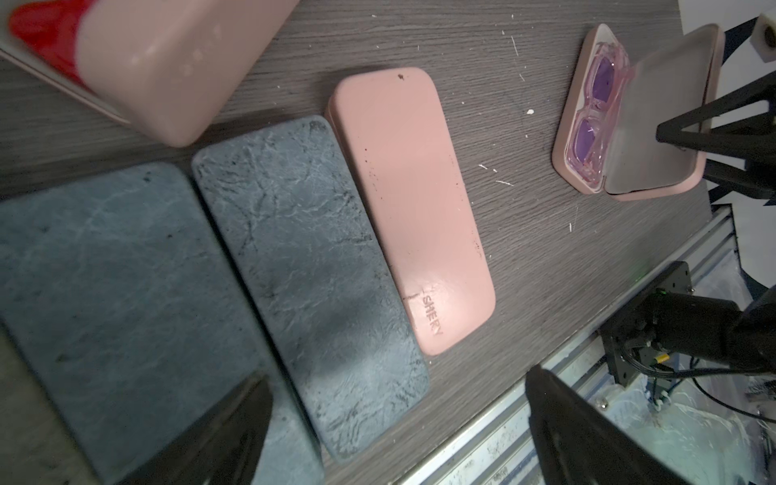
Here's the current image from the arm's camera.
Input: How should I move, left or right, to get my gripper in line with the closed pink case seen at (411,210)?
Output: Right
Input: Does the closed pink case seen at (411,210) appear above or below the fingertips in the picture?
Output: Above
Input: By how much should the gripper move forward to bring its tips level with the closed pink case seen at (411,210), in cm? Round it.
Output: ~8 cm
